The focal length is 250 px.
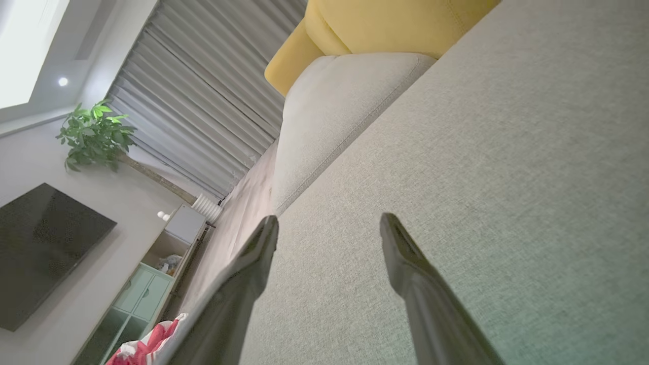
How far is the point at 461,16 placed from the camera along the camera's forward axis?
0.45m

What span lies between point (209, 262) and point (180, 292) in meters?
0.55

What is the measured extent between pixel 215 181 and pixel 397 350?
4194 millimetres

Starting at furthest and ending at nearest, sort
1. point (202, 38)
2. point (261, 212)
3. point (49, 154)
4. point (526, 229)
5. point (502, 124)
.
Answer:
1. point (202, 38)
2. point (49, 154)
3. point (261, 212)
4. point (502, 124)
5. point (526, 229)

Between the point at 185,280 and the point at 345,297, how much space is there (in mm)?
2996

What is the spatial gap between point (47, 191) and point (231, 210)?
5.404 ft

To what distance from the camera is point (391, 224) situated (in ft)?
0.31

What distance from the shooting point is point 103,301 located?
205.0cm

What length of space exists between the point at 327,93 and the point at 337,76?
0.12m

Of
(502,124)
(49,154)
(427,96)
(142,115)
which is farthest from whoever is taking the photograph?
(142,115)

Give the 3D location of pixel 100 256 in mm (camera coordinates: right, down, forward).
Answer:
(-2075, 498, 2256)

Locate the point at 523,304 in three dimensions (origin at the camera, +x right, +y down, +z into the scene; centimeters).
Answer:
(10.3, 5.3, 12.7)

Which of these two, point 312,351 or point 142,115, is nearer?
point 312,351

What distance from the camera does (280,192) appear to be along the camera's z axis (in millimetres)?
681

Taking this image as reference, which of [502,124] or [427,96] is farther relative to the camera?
[427,96]

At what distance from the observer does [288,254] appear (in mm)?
329

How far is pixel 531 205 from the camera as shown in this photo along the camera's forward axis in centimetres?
14.8

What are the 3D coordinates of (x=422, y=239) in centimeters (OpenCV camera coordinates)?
(7.3, 2.8, 18.9)

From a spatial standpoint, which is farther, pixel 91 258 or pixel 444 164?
pixel 91 258

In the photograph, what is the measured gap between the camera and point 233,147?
3.72 metres

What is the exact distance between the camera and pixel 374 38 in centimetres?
84.7

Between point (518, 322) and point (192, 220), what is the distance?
10.560 feet

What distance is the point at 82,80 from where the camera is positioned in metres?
2.98
